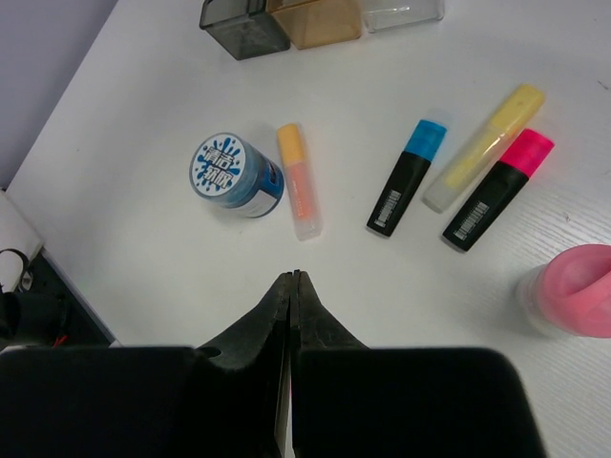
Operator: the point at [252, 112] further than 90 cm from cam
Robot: no
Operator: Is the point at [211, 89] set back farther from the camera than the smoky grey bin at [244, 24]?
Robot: yes
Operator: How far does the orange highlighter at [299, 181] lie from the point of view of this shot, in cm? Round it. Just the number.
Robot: 36
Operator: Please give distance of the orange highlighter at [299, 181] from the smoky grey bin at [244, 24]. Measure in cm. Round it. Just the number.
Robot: 17
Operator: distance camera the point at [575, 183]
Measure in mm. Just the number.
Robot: 279
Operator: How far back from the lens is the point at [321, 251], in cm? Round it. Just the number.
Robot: 35
